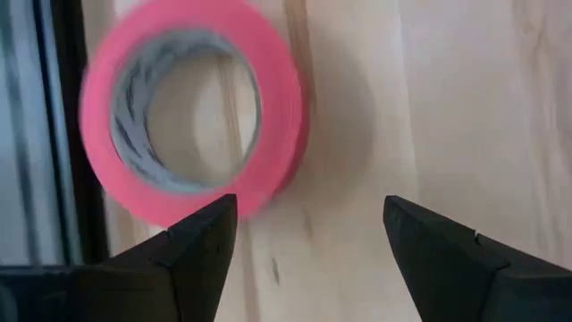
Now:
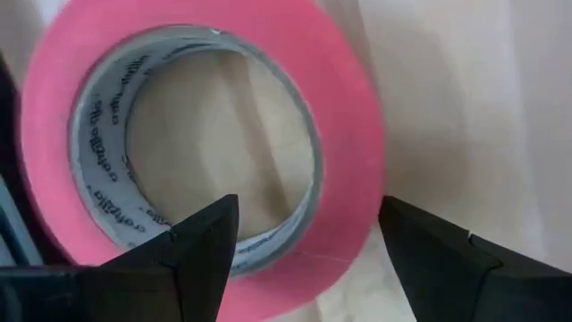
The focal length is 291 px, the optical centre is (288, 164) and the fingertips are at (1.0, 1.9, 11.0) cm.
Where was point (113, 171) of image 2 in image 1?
[138, 119]
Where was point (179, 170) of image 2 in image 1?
[178, 129]
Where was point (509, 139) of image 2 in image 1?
[401, 133]
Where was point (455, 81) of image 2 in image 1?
[367, 89]
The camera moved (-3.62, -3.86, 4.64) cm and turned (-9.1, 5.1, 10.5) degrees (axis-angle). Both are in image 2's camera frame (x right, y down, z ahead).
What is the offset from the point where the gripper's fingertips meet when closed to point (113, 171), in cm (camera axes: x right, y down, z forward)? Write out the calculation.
Same point in image 1: (138, 119)
Lens distortion: small
Without the rotation = (138, 119) rotated by (9.1, -5.1, -10.5) degrees = (87, 100)
Shift in y = 100 − 171 = -71 px
Pixels from centre = 100 − 164 = -64 px
Depth = (focal length × move down − pixels from centre × move ahead) ÷ shift = (291 × (-3.86) − (-64) × 4.64) ÷ (-71) = (-1123.26 − (-296.96)) ÷ (-71) = -826.3 ÷ (-71) = 11.6 cm
Right of the camera = (x − centre x) × depth ÷ focal length = (113 − 288) × 11.6 ÷ 291 = -7.0 cm
Down from the camera = (y − centre y) × depth ÷ focal length = (171 − 164) × 11.6 ÷ 291 = 0.3 cm
Offset = (right, down, depth) − fingertips = (-7.0, 0.3, 11.6) − (1.0, 1.9, 11.0) = (-8.0, -1.6, 0.6) cm
Between the fingers? no
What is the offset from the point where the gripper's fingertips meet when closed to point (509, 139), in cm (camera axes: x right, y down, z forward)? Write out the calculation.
Same point in image 1: (401, 133)
Lens distortion: small
Without the rotation = (401, 133) rotated by (9.1, -5.1, -10.5) degrees = (364, 69)
Shift in x = 364 − 509 = -145 px
Pixels from centre = 364 − 288 = 76 px
Depth = (focal length × move right − pixels from centre × move ahead) ÷ shift = (291 × (-3.62) − 76 × 4.64) ÷ (-145) = (-1053.42 − 352.64) ÷ (-145) = -1406.06 ÷ (-145) = 9.7 cm
Right of the camera ≈ 7.5 cm
Down from the camera ≈ -0.8 cm
Offset = (right, down, depth) − fingertips = (7.5, -0.8, 9.7) − (1.0, 1.9, 11.0) = (6.5, -2.7, -1.3) cm
Between the fingers? no
